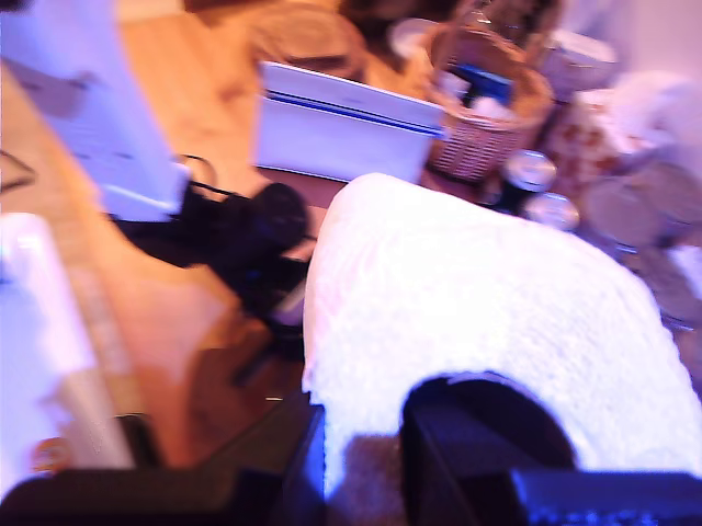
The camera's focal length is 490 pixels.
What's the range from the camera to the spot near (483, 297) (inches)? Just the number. 3.6
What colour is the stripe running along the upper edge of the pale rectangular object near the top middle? Dark blue
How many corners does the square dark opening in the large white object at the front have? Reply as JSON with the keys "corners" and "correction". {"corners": null, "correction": "The dark opening is not square; its visible edge is rounded."}
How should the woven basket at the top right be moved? Lift it slowly and keep it upright so the things inside don't fall out.
